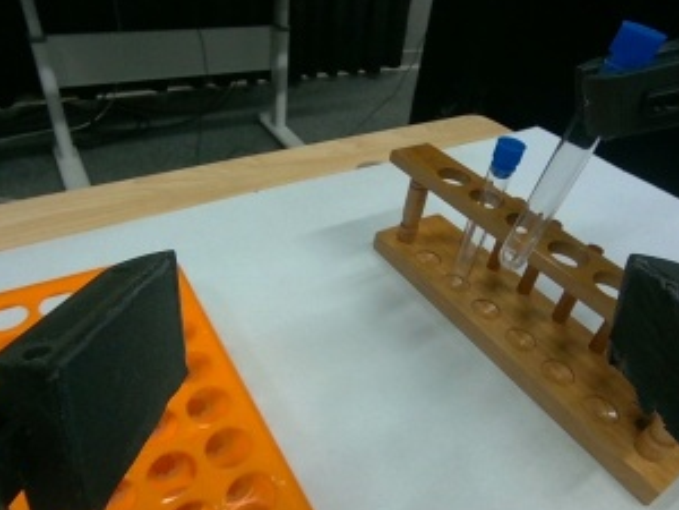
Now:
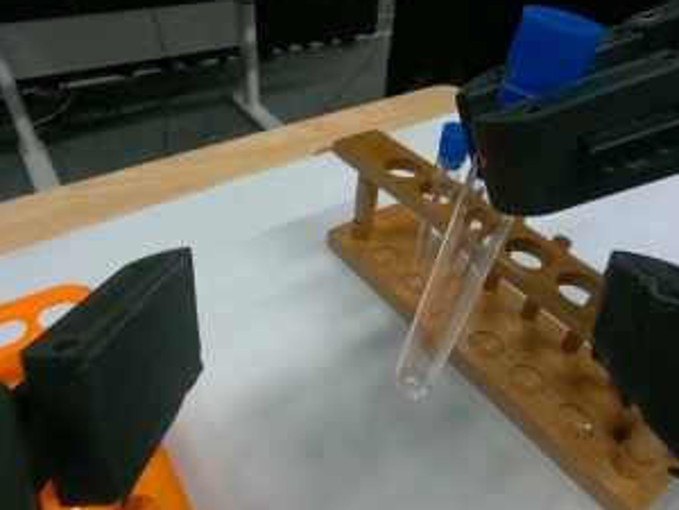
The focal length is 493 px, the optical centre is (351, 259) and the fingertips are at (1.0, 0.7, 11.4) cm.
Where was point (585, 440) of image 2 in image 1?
[610, 426]
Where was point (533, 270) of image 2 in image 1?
[570, 267]
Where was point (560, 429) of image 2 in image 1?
[587, 415]
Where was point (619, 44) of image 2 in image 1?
[673, 49]
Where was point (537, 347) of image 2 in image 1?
[567, 346]
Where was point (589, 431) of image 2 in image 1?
[614, 419]
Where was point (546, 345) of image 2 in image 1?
[575, 345]
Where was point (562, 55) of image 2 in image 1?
[641, 48]
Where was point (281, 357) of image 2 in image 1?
[332, 339]
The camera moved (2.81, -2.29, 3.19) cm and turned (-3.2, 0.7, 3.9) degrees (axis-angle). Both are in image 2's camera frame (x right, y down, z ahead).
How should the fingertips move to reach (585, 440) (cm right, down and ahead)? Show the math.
Match in image 1: (610, 426)
Lens distortion: small
Corrected for the turn = (610, 426) rotated by (3.2, -0.7, -3.9) degrees = (608, 378)
Parallax in y = 378 - 440 = -62 px
Pixels from centre = 378 - 259 = 119 px
Depth = (focal length · move down - pixels from centre · move ahead) / parallax = (493 · (-2.29) - 119 · 3.19) / (-62) = (-1128.97 - 379.61) / (-62) = -1508.58 / (-62) = 24.3 cm
Right of the camera = (x - centre x) · depth / focal length = (585 - 351) · 24.3 / 493 = 11.5 cm
Down from the camera = (y - centre y) · depth / focal length = (440 - 259) · 24.3 / 493 = 8.9 cm
From the fingertips = (right, down, depth) - fingertips = (11.5, 8.9, 24.3) - (1.0, 0.7, 11.4) = (10.5, 8.2, 12.9) cm
Between the fingers? no
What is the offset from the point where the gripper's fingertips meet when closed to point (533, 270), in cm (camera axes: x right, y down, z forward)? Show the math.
Match in image 1: (570, 267)
Lens distortion: small
Corrected for the turn = (570, 267) rotated by (3.2, -0.7, -3.9) degrees = (562, 225)
Parallax in y = 225 - 270 = -45 px
Pixels from centre = 225 - 259 = -34 px
Depth = (focal length · move down - pixels from centre · move ahead) / parallax = (493 · (-2.29) - (-34) · 3.19) / (-45) = (-1128.97 - (-108.46)) / (-45) = -1020.51 / (-45) = 22.7 cm
Right of the camera = (x - centre x) · depth / focal length = (533 - 351) · 22.7 / 493 = 8.4 cm
Down from the camera = (y - centre y) · depth / focal length = (270 - 259) · 22.7 / 493 = 0.5 cm
From the fingertips = (right, down, depth) - fingertips = (8.4, 0.5, 22.7) - (1.0, 0.7, 11.4) = (7.4, -0.2, 11.3) cm
Between the fingers? no
